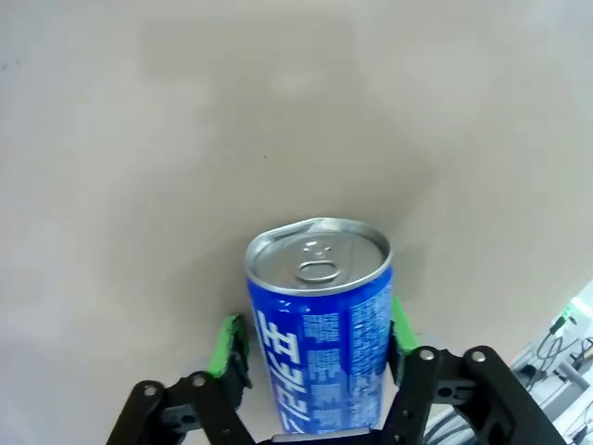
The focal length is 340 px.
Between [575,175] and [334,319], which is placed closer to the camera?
[334,319]

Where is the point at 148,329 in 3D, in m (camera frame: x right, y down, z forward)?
(-0.069, 0.046, 0.138)

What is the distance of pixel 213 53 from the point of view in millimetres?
104

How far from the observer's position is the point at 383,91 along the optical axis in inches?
4.84

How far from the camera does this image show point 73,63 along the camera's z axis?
0.298ft

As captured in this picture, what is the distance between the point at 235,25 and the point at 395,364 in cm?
13.9

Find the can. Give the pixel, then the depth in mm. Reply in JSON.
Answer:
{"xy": [320, 316], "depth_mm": 100}

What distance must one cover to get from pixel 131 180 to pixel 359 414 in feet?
0.42

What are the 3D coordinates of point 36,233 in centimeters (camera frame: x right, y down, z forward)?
(-10.9, 0.2, 10.9)

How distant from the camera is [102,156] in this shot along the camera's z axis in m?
0.11

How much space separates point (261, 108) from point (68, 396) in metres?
0.19

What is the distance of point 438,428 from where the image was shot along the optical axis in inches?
19.41

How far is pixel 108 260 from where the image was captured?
0.12m

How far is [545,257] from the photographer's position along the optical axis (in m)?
0.19

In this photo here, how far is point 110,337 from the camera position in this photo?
136 mm

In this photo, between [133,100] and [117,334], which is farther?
[117,334]

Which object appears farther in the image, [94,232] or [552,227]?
[552,227]

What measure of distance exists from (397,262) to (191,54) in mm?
127
